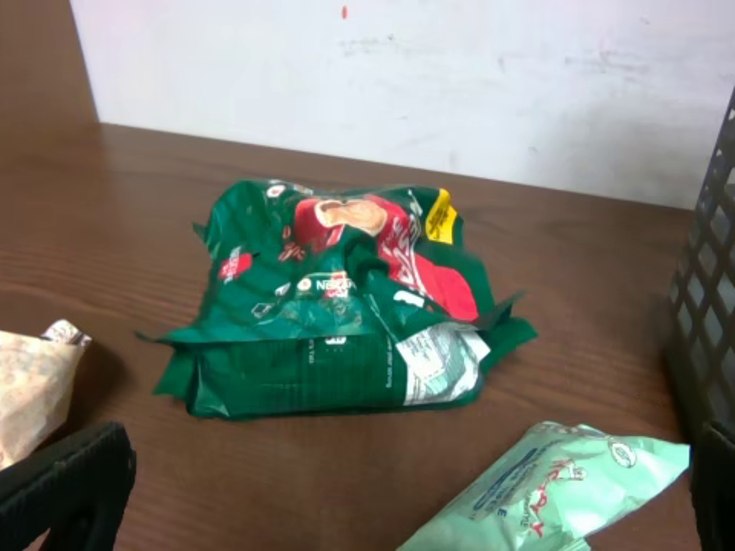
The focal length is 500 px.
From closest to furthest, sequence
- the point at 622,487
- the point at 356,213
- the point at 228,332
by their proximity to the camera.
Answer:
the point at 622,487 < the point at 228,332 < the point at 356,213

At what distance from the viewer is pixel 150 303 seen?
1.275 ft

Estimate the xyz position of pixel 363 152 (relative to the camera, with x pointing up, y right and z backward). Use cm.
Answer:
(15.8, -0.5, -64.1)

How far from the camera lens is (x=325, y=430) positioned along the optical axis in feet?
0.98

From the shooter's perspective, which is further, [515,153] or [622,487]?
[515,153]

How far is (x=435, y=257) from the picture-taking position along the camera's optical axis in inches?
15.58

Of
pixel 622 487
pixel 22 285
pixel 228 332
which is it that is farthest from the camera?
pixel 22 285

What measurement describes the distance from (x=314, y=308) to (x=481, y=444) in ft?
0.43

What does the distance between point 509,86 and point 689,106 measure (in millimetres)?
188

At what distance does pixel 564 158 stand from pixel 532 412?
36.7 centimetres

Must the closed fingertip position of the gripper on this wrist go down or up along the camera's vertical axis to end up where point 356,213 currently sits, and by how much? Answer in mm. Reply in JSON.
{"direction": "up", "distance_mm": 75}

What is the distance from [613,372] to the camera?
35.1cm

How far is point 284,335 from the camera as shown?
0.882 feet

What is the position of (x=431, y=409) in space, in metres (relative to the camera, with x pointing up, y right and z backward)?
(-0.085, 0.041, -0.316)

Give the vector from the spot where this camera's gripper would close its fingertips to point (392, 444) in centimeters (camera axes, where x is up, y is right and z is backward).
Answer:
(-6.6, 1.5, -19.8)

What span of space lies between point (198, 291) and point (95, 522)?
0.33 meters

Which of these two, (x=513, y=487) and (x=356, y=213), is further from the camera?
(x=356, y=213)

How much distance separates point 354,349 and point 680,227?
446 mm

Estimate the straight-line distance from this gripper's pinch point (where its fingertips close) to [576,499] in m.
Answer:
0.15

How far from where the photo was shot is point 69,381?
261 millimetres

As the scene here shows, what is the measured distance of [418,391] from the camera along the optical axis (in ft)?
0.96

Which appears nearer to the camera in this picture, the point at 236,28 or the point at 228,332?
the point at 228,332

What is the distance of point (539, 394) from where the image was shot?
331 mm

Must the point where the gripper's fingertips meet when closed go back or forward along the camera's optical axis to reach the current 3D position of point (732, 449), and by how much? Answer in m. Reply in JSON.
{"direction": "back", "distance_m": 0.023}

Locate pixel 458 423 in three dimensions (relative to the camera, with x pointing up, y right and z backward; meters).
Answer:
(-0.092, 0.057, -0.309)

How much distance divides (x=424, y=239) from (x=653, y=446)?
0.32 meters

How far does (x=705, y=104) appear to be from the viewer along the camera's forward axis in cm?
51.2
